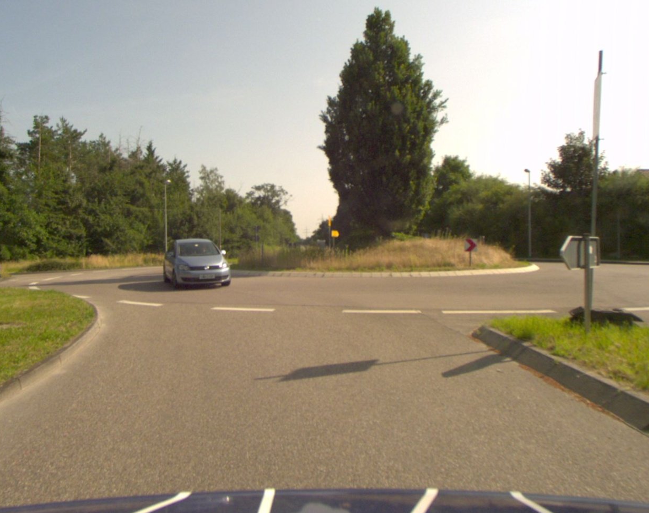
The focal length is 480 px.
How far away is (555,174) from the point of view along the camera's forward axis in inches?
1558

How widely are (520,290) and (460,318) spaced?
5.62 metres

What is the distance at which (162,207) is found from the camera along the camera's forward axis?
5538 centimetres

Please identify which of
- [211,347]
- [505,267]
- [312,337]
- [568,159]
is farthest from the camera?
[568,159]

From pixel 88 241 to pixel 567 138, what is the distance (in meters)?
45.4

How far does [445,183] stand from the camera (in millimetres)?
52821

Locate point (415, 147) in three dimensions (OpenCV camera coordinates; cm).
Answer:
(388, -487, 2196)

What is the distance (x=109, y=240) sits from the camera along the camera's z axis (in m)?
44.7

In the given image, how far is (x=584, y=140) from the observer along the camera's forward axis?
38.4m

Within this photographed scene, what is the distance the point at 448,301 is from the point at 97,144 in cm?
6614

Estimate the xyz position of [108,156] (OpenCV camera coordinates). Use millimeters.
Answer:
(-25731, -11742, 53825)

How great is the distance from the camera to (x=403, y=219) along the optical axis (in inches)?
888

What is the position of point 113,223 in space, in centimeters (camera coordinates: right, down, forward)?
(-2154, -327, 4628)

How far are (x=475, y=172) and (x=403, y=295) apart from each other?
35592mm

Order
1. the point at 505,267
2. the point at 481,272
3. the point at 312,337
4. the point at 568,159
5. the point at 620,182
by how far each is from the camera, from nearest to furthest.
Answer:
the point at 312,337 < the point at 481,272 < the point at 505,267 < the point at 620,182 < the point at 568,159

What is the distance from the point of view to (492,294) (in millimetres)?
13823

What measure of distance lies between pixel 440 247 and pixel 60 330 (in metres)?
17.5

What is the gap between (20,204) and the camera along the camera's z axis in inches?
1560

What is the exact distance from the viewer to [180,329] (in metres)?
8.87

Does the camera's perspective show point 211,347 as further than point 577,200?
No

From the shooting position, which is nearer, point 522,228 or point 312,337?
point 312,337

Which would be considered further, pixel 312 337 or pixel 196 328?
pixel 196 328

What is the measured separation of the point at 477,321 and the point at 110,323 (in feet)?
24.3
